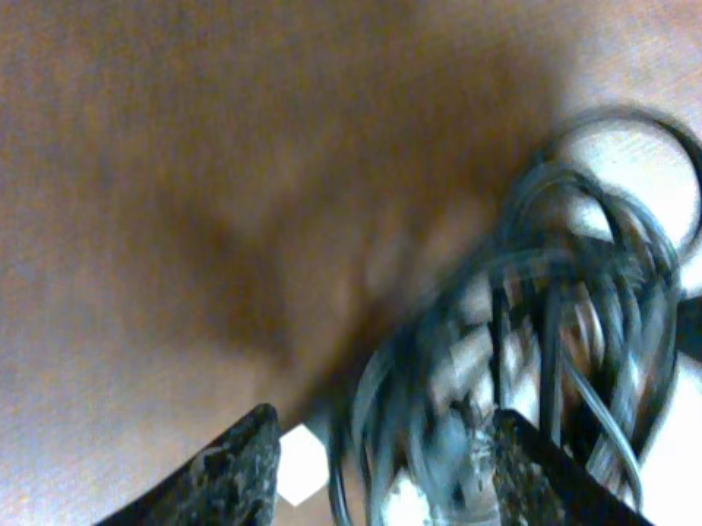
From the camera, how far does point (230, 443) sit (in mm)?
77

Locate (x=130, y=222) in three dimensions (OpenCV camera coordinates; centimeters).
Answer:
(-4.3, -0.8, 9.9)

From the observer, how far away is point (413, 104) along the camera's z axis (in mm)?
111

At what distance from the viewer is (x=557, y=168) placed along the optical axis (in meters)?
0.127

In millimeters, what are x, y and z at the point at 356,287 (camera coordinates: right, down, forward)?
(2, 6, 116)

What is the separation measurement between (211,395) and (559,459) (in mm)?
75

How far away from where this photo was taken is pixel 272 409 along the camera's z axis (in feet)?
0.298

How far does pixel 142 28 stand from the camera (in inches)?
3.65

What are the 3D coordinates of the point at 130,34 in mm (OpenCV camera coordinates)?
(-41, -43, 92)

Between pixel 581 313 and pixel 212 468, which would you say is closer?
pixel 212 468

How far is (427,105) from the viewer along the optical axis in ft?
0.368

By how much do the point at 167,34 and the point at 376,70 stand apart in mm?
43

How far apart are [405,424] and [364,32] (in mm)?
95

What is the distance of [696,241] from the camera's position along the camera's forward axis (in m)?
0.149

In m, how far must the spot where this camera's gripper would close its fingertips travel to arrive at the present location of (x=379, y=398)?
0.027

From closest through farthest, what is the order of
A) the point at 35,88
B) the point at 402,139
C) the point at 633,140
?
the point at 35,88 < the point at 402,139 < the point at 633,140

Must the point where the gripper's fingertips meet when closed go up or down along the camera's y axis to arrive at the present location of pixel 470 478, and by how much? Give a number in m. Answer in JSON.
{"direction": "down", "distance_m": 0.026}

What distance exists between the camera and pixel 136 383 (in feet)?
0.344

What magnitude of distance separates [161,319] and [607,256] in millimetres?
117

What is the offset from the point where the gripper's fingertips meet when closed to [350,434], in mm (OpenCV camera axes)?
(-8, 11, 28)

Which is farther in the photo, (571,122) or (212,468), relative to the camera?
(571,122)

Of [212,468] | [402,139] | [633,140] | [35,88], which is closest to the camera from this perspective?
[212,468]

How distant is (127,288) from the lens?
10.1 cm

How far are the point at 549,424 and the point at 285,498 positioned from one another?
7.5cm

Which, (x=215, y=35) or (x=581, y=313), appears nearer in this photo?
(x=215, y=35)

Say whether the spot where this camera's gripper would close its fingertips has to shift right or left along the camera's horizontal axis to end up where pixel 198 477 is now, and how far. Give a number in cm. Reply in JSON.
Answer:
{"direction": "left", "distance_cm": 2.9}

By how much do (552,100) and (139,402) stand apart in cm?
12.4
